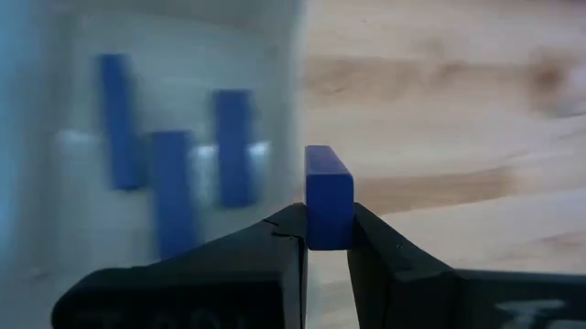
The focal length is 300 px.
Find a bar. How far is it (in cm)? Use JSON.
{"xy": [329, 209], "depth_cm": 9.3}
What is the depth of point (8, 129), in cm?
16.5
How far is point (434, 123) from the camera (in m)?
0.267
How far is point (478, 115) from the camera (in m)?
0.284
